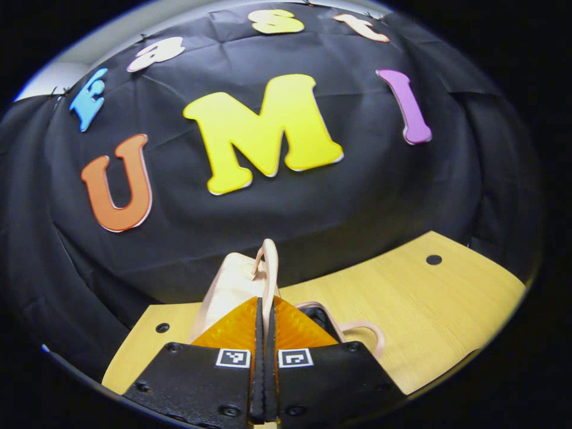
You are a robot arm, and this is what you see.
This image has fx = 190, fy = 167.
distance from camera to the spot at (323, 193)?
About 46.6 centimeters.

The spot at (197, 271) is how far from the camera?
About 46.8 centimeters.

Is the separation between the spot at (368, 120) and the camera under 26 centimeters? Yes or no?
No.

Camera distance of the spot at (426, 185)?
About 50.9 centimeters.

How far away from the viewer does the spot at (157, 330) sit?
About 34.9 centimeters.

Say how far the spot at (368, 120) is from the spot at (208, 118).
About 42.2 centimeters.

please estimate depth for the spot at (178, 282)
About 46.8 centimeters.

